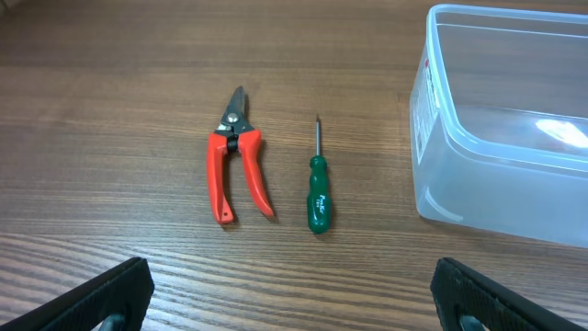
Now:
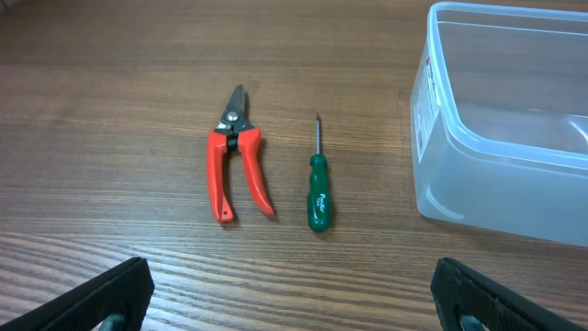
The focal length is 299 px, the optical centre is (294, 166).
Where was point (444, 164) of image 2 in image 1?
[443, 165]
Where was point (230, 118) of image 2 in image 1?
[230, 119]
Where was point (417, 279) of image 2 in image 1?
[416, 280]
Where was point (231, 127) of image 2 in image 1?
[232, 128]
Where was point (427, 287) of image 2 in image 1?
[427, 288]
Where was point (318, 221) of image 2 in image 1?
[318, 222]
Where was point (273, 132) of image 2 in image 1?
[273, 134]
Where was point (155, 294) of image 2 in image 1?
[155, 295]
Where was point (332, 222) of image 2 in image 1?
[331, 224]
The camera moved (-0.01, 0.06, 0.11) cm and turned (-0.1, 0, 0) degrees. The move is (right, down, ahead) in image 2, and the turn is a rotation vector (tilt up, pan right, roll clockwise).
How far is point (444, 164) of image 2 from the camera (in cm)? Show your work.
Same point in image 1: (443, 165)
Lens distortion: small
With the camera's turn undone = (443, 165) rotated by (0.1, 0, 0) degrees = (443, 164)
Disparity in x = 443 - 444 = -1 px, too small to triangulate
Depth by eye: about 18.9 cm
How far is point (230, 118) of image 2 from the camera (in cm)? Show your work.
Same point in image 1: (230, 119)
Lens distortion: small
With the camera's turn undone = (230, 119) rotated by (0.1, 0, 0) degrees = (230, 118)
Disparity in x = 230 - 230 = 0 px, too small to triangulate
Depth by eye: about 30.0 cm
